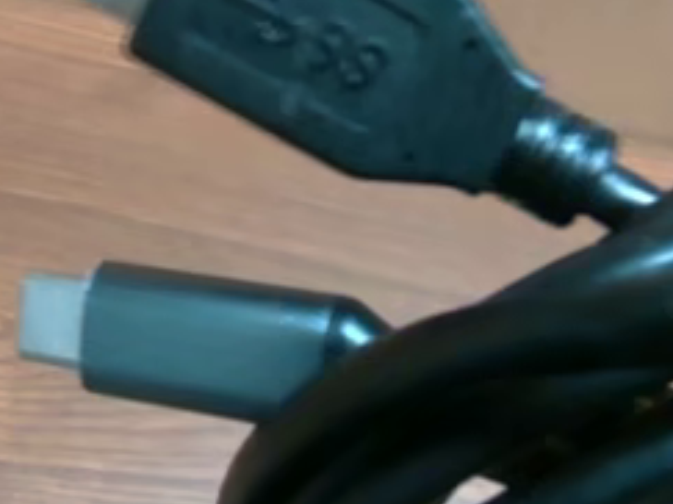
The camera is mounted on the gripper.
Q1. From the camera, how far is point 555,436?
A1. 6.9 cm.

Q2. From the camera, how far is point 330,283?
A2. 55.3 cm.

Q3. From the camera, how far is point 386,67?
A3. 8.6 cm.

